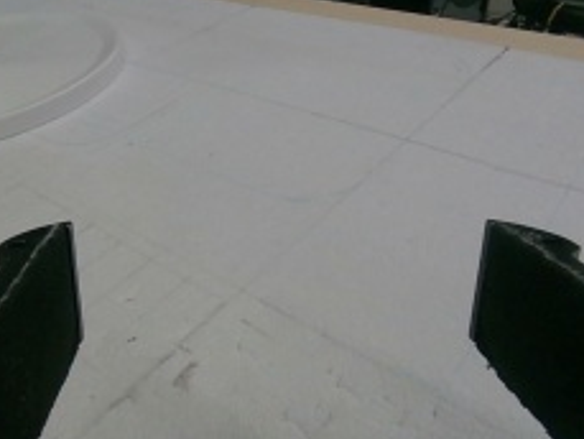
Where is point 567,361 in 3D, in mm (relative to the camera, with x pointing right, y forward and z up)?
(39, 85, -21)

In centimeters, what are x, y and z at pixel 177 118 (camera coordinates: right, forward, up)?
(-6.4, 30.1, 5.5)

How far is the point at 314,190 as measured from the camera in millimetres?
243

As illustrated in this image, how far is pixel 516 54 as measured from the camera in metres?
0.347

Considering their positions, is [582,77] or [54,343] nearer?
[54,343]

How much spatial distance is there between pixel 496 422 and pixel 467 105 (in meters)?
0.186

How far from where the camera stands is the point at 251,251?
21.2 cm

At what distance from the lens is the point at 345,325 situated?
0.183m

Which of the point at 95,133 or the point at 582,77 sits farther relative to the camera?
the point at 582,77

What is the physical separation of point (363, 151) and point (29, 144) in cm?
17.6

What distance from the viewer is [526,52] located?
351 mm

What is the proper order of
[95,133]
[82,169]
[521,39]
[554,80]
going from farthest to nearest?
1. [521,39]
2. [554,80]
3. [95,133]
4. [82,169]

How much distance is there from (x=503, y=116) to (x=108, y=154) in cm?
19.8

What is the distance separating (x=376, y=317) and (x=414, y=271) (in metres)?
0.026

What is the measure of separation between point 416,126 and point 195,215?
0.123 metres

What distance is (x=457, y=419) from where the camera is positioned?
0.156m

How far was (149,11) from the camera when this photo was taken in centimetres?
45.5

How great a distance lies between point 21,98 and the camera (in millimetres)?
309

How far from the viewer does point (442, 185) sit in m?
0.244

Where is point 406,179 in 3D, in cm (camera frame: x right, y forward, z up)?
(4.8, 24.8, 1.7)

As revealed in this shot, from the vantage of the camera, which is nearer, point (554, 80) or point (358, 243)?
point (358, 243)

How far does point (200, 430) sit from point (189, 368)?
0.072ft

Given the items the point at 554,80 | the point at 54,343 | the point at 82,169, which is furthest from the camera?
the point at 554,80
